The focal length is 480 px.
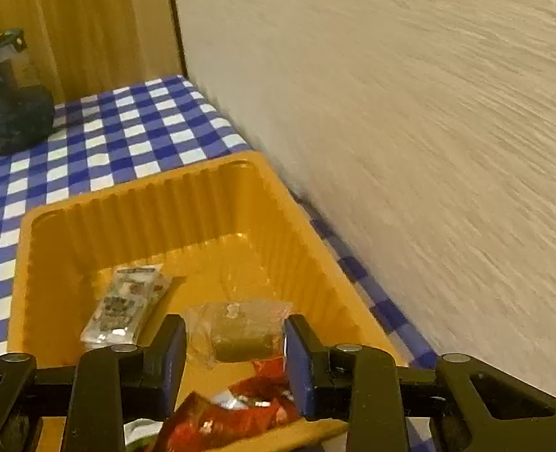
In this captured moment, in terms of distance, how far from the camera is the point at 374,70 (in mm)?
297

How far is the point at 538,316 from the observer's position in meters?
0.223

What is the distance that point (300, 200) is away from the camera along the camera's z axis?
1.607 ft

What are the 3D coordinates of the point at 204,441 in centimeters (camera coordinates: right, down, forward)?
(-3.4, 10.7, 22.6)

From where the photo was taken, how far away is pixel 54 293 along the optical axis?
350 millimetres

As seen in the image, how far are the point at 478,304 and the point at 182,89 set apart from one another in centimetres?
59.0

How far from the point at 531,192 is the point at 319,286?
149mm

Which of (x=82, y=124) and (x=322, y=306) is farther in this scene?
(x=82, y=124)

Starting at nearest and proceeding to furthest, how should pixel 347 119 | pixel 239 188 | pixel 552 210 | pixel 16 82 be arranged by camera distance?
pixel 552 210 < pixel 347 119 < pixel 239 188 < pixel 16 82

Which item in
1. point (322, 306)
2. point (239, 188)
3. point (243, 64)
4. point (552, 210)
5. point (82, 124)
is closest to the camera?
point (552, 210)

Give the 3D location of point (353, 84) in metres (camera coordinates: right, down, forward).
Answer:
(0.053, -0.096, 0.326)

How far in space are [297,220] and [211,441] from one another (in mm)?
173

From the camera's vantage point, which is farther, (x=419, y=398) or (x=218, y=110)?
(x=218, y=110)

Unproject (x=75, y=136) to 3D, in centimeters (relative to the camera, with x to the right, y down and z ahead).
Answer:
(-28.3, -12.6, 64.6)

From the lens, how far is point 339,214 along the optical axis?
0.416 m

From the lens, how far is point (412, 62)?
0.259 m

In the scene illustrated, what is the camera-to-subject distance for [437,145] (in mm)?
264

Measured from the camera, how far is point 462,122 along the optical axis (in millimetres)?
237

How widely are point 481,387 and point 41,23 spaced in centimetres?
77.1

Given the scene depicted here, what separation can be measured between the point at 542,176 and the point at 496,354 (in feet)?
0.381

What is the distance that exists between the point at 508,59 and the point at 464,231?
104 millimetres

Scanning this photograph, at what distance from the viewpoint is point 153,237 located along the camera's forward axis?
42.4cm
